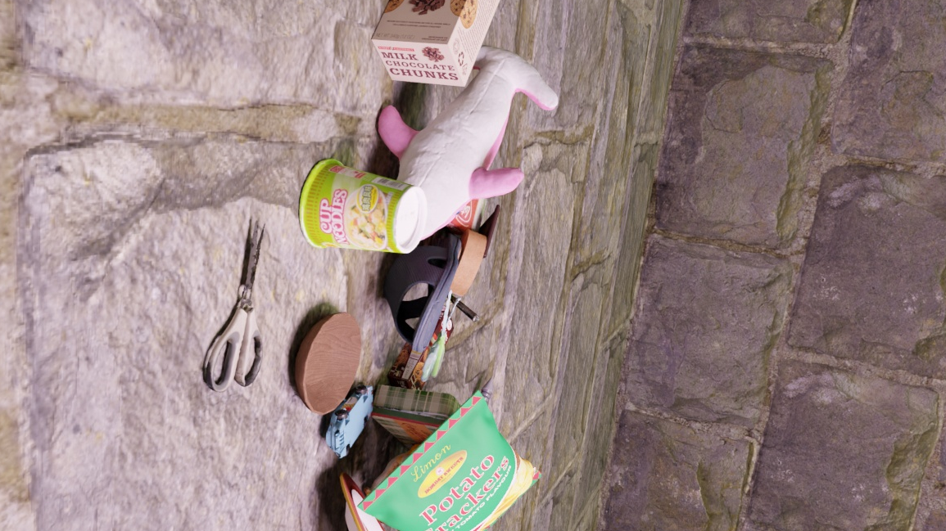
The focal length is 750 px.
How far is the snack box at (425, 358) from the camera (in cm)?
108.5
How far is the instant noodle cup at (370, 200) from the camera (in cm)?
79.0
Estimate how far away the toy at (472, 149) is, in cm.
89.7
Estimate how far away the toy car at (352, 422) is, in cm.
92.5
